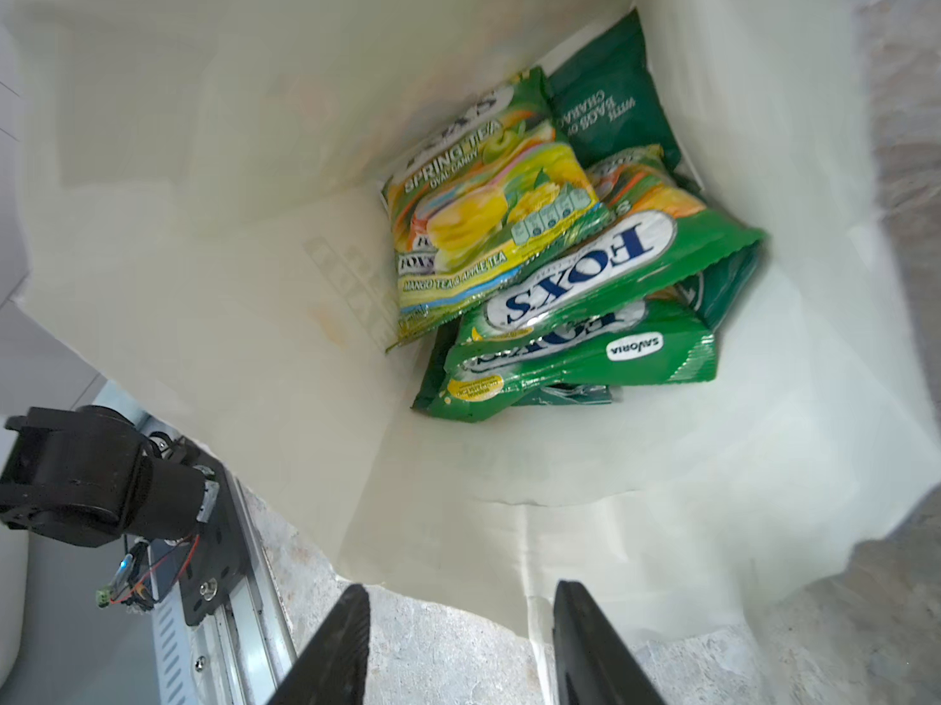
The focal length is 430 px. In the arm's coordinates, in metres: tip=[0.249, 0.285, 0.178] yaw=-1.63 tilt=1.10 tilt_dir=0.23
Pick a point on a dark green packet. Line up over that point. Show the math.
Dark green packet: pixel (608, 112)
Going straight down, the gripper lands at: (617, 627)
Offset right in the picture ≈ 0.063 m (measured in the arm's xy plane; from this camera angle, the point appears left of the landing spot)
Offset up in the picture ≈ 0.260 m
Picture right, in the arm's axes = (cos(yaw), sin(yaw)) = (cos(-1.63), sin(-1.63)) = (-0.059, -0.998)
Picture up, in the arm's axes = (-sin(yaw), cos(yaw)) = (0.998, -0.059)
Move = offset right * picture right + offset up * picture up = 0.063 * (-0.059, -0.998) + 0.260 * (0.998, -0.059) = (0.256, -0.078) m
Target = tip + move = (0.249, 0.285) + (0.256, -0.078) = (0.505, 0.207) m
Distance to move = sqrt(0.256^2 + (-0.078)^2) = 0.268 m
Lined up before moving (within 0.02 m)? 0.268 >= 0.02, so no
